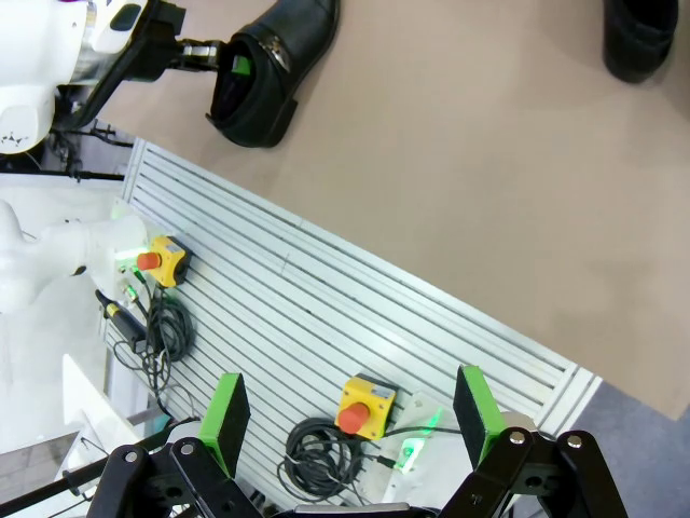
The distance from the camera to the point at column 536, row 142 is 0.36 metres.
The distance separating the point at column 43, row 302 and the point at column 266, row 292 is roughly 1.74 metres.
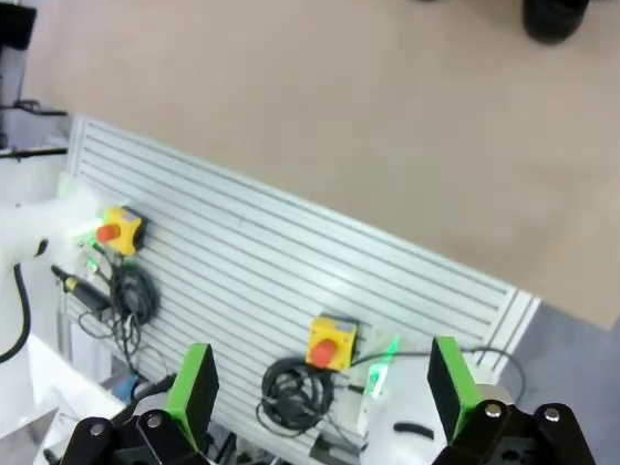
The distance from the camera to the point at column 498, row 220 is 0.45 metres.
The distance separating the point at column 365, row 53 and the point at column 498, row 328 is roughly 0.47 metres.
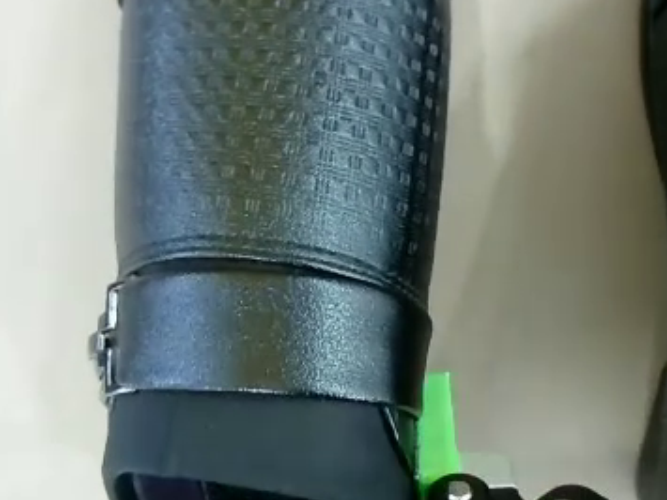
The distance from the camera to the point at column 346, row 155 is 0.13 metres.
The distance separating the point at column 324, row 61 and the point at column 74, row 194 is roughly 0.12 metres.
